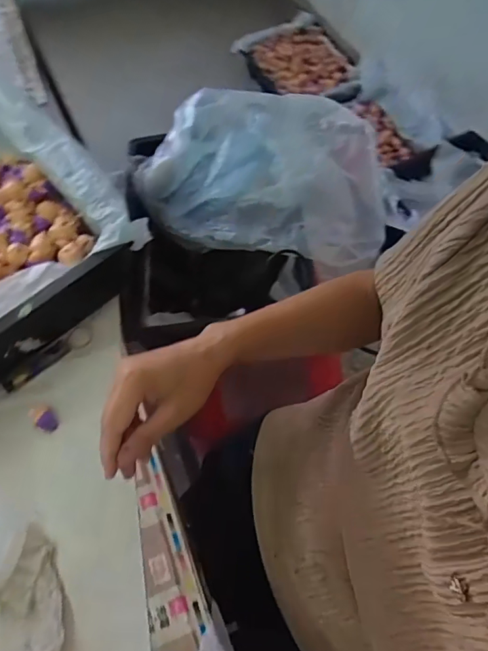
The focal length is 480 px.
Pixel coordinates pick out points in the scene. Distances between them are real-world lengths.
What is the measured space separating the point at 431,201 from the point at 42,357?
100.9 centimetres

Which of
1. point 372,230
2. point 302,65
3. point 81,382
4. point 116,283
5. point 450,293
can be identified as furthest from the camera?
point 302,65

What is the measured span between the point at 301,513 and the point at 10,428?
1.043ft

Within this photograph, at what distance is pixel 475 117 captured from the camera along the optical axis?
1196mm

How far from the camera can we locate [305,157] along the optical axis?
0.767m

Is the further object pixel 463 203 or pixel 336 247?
pixel 336 247

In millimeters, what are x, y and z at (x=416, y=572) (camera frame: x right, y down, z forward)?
(128, 183, 356)

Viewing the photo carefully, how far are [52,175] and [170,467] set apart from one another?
0.379m

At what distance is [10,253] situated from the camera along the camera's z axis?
1.811 feet

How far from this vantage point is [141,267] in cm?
83.9

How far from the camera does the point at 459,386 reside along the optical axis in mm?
267

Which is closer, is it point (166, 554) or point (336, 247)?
point (166, 554)

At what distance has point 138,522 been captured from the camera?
0.463 meters

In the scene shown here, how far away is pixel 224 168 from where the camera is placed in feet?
2.584

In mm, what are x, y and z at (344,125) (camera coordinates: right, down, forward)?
(162, -324, 777)

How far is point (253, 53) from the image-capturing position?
1.744 meters

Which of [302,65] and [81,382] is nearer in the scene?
[81,382]

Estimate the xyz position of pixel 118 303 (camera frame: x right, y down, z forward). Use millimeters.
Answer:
(-152, -27, 581)

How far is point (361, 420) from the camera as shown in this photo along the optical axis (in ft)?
1.188

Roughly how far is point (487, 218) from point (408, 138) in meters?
1.318

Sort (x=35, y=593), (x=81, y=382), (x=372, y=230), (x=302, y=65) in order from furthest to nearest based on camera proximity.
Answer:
(x=302, y=65) → (x=372, y=230) → (x=81, y=382) → (x=35, y=593)

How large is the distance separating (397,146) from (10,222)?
121.3cm

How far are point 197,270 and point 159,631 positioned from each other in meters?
0.552
